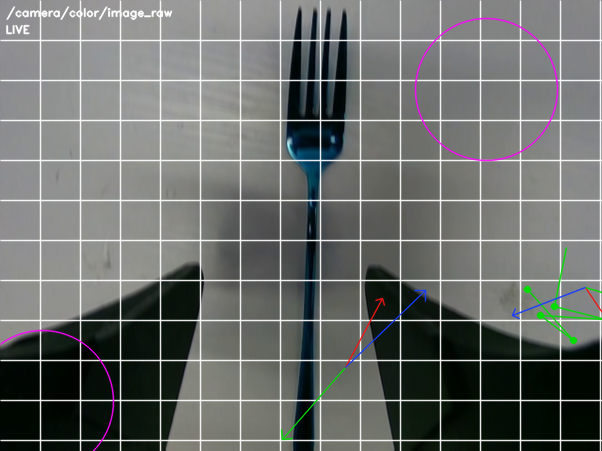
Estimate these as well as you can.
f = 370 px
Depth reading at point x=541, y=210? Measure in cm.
15.8cm.
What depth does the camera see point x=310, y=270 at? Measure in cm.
16.7cm.
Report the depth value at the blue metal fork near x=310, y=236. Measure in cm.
16.3cm.
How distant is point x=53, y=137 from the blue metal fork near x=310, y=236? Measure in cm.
11.7cm.
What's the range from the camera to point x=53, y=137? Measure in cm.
15.3cm.
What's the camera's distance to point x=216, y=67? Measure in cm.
14.4cm.
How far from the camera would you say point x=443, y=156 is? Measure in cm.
15.3cm.
